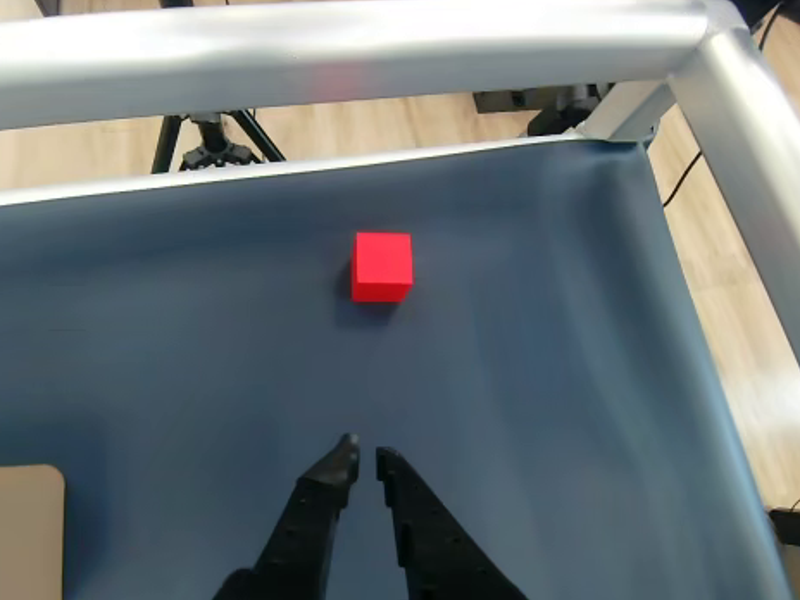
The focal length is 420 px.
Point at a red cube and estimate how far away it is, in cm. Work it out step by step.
Position in the image: (381, 257)
Endpoints: (382, 233), (382, 302)
Size in pixels = 302 - 233 = 69 px
Actual size ~ 3.9 cm
Distance from the camera = focal length * actual size / size in pixels = 420 * 3.9 / 69 = 23.7 cm
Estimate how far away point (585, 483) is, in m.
0.25
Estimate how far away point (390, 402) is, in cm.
24.9
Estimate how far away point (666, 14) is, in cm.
21.6
